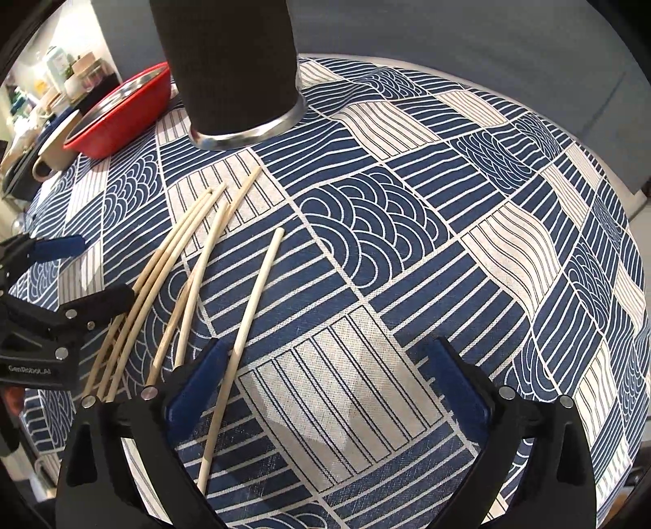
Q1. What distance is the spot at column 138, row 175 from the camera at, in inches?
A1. 6.9 in.

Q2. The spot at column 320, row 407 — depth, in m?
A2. 0.104 m.

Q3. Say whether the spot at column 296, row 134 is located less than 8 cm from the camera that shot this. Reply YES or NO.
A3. NO.

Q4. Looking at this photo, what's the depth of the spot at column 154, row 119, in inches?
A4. 8.1 in.

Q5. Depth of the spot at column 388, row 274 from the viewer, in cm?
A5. 13.1 cm.

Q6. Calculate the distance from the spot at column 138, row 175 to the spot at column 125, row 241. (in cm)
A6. 7.6 cm.

